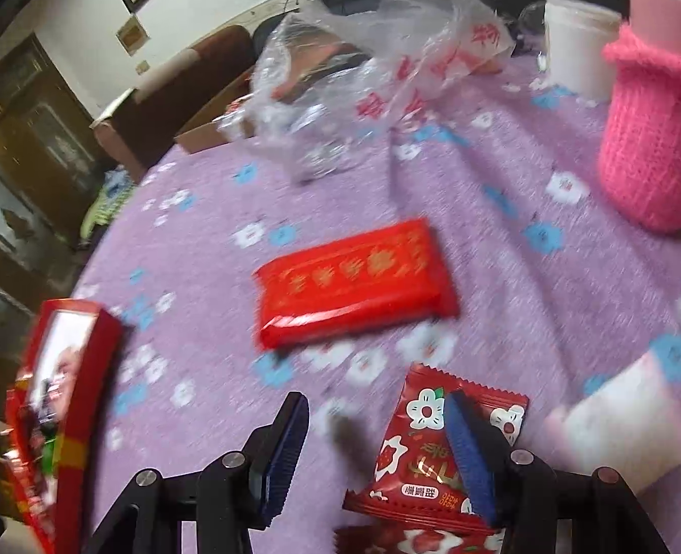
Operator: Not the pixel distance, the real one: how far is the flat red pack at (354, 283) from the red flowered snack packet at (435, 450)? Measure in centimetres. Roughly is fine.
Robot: 8cm.
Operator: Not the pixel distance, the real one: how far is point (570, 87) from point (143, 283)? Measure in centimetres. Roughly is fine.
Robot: 45cm.
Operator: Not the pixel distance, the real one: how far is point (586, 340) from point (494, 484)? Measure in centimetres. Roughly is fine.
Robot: 9cm.
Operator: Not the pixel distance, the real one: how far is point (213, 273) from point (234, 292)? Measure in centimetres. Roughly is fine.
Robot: 3cm.
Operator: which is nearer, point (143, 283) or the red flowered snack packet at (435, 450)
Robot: The red flowered snack packet at (435, 450).
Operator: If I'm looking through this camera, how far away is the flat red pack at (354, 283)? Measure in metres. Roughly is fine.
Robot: 0.15m.
